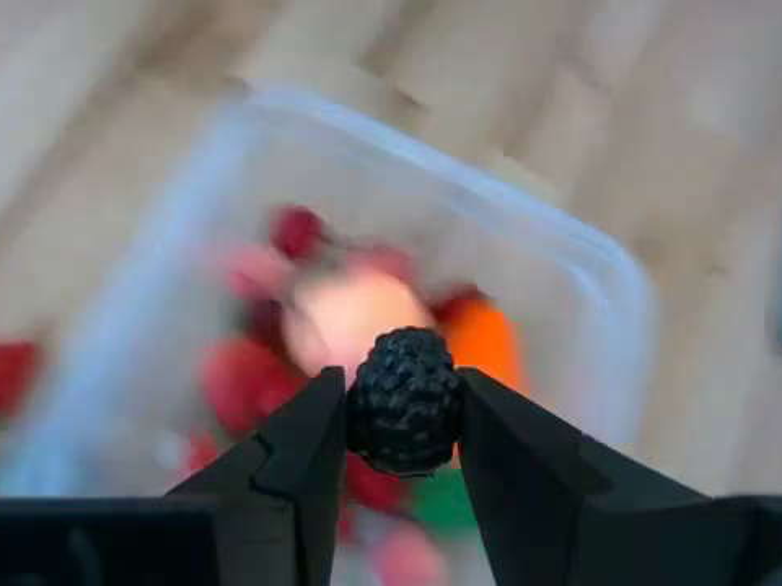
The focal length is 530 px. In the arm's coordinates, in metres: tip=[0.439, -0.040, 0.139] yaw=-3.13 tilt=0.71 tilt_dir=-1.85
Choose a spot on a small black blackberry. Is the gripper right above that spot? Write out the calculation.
Small black blackberry: pixel (403, 399)
Spot straight below the gripper: (400, 390)
Error right in the image ≈ -0.004 m
Error up in the image ≈ -0.003 m
Image right, in the arm's axes = (cos(yaw), sin(yaw)) = (cos(-3.13), sin(-3.13)) = (-1.000, -0.012)
Image up, in the arm's axes = (-sin(yaw), cos(yaw)) = (0.012, -1.000)
Move = error right × image right + error up × image up = -0.004 × (-1.000, -0.012) + (-0.003) × (0.012, -1.000) = (0.004, 0.003) m
Target = tip + move = (0.439, -0.040) + (0.004, 0.003) = (0.443, -0.037) m
Distance to move = √(0.004² + 0.003²) = 0.005 m
Lined up (within 0.02 m)? 0.005 < 0.02, so yes
